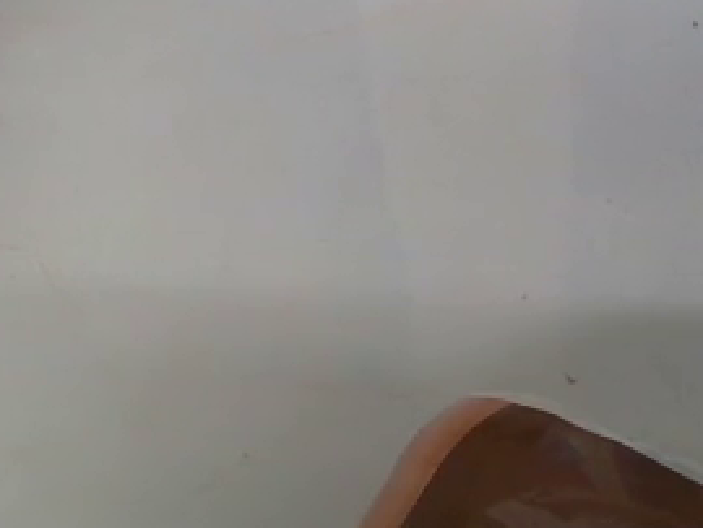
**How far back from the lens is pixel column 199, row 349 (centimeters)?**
18.9 centimeters

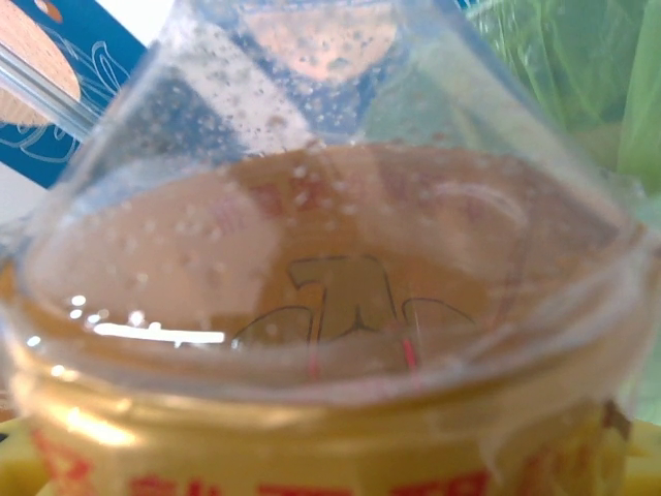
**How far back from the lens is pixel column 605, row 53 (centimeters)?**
28.5 centimeters

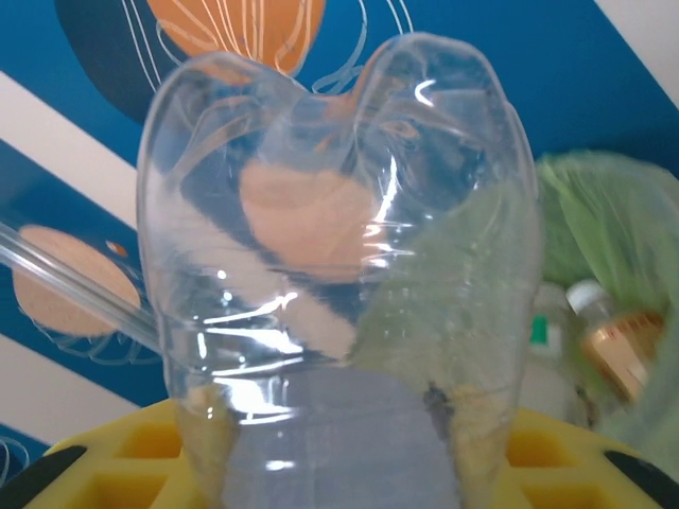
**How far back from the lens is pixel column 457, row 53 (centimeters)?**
27.9 centimeters

